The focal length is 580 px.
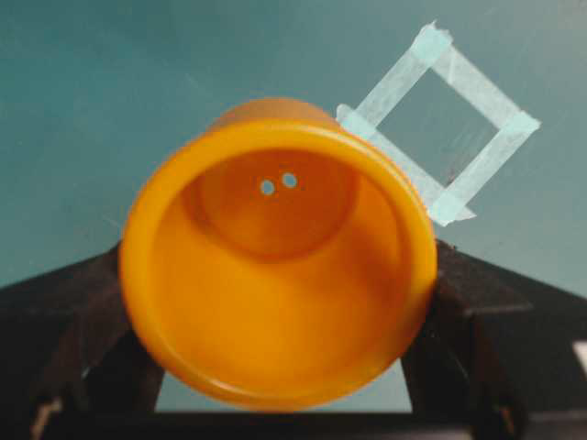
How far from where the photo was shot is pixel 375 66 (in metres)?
0.241

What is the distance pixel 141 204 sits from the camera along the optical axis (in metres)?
0.102

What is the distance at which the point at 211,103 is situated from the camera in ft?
0.790

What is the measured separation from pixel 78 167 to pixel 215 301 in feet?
0.432

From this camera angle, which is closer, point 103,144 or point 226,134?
point 226,134

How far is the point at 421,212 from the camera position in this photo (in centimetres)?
10.5

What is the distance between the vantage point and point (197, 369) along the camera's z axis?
4.57 inches

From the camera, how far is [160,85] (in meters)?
0.238

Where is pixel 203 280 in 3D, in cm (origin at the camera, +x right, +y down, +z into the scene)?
(-1.9, 1.6, 14.2)

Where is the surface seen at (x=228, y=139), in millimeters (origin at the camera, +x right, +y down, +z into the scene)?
(-9, -13, 97)

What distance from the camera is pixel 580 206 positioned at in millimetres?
261

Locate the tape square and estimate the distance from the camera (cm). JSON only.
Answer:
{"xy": [449, 128], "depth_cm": 24.9}

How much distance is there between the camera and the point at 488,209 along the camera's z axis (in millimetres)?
258

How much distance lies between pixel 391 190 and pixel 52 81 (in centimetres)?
18.1

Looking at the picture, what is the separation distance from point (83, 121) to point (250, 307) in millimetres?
136

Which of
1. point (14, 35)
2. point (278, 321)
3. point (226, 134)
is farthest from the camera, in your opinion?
point (14, 35)

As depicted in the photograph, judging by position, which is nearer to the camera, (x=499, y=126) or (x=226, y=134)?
(x=226, y=134)

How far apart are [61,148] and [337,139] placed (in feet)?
0.576

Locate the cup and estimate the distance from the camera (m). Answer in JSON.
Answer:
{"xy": [280, 276], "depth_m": 0.156}
